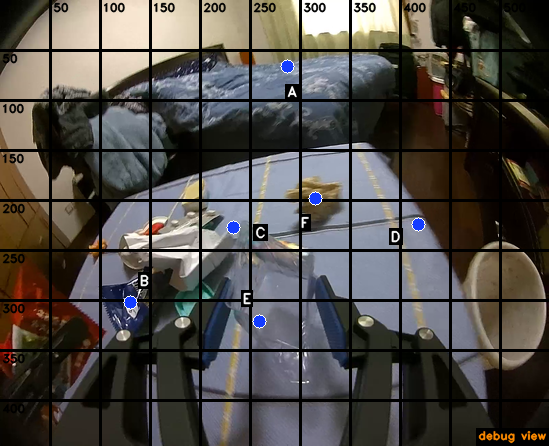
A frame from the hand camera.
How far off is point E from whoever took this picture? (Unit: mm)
approx. 126 mm
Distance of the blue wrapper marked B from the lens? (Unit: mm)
approx. 189 mm
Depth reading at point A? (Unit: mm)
approx. 1299 mm
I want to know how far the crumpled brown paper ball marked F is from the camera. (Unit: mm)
approx. 221 mm
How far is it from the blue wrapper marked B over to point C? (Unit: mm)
approx. 160 mm
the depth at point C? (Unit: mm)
approx. 261 mm
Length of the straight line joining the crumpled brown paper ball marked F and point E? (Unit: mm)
approx. 142 mm
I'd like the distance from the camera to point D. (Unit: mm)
approx. 198 mm
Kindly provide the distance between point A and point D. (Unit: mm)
approx. 1677 mm
